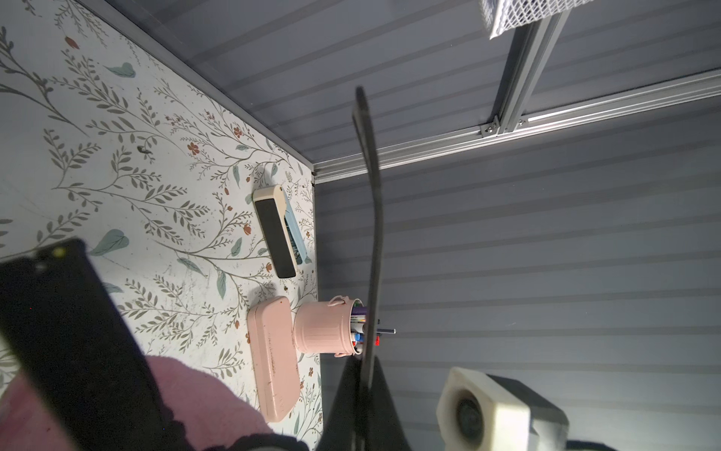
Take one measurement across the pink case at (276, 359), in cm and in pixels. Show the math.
True size ≈ 6.9 cm
Edge pixels: (252, 362), (296, 357)
Size in pixels = √((296 − 252)² + (362 − 357)²) = 44 px
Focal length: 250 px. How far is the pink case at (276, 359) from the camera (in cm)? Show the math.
Distance from the camera = focal length × true size / size in pixels = 250 × 6.9 / 44 = 39.2 cm
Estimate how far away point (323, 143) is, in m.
0.583
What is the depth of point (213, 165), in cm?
35.1
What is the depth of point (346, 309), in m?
0.461
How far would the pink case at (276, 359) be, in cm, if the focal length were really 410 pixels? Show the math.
Distance from the camera = focal length × true size / size in pixels = 410 × 6.9 / 44 = 64.3 cm
